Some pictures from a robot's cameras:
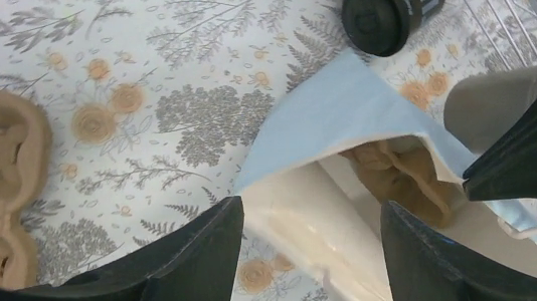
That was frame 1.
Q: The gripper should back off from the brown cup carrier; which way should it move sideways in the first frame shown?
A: Right.
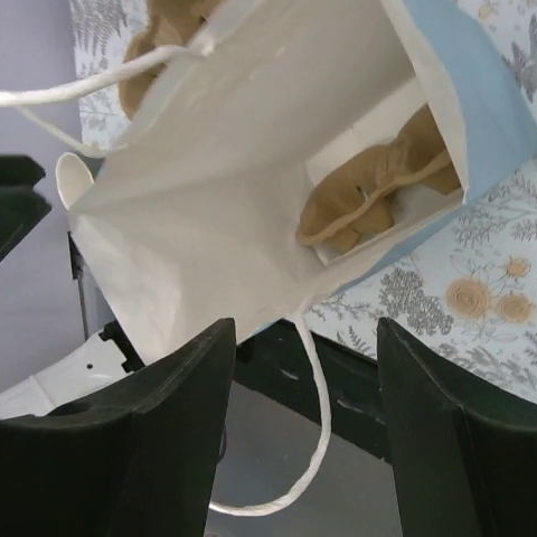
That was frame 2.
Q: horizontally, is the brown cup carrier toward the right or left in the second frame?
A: Right.
